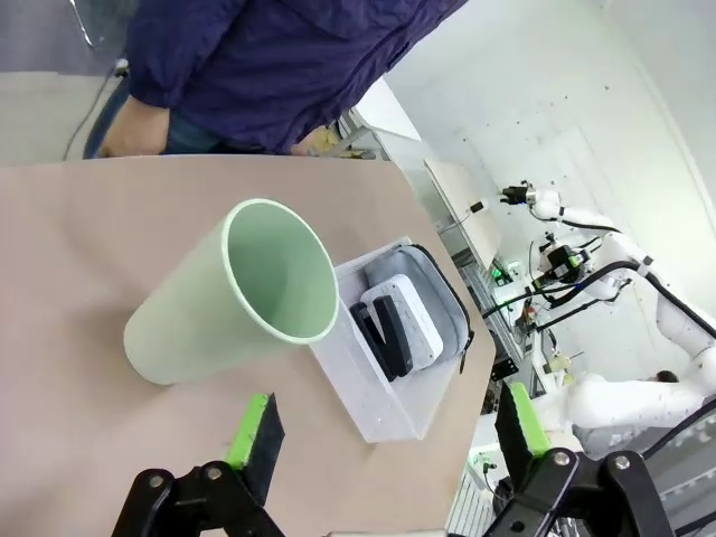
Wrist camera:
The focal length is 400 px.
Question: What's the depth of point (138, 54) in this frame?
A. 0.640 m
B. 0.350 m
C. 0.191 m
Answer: B. 0.350 m

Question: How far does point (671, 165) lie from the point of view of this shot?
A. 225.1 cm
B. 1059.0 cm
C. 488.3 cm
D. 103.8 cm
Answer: A. 225.1 cm

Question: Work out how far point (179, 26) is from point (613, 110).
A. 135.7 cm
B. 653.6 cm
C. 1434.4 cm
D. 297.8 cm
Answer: D. 297.8 cm

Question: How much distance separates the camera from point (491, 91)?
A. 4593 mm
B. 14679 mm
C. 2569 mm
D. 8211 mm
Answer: C. 2569 mm

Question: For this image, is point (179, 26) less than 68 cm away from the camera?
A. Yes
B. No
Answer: A. Yes

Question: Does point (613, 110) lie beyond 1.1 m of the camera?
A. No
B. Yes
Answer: B. Yes

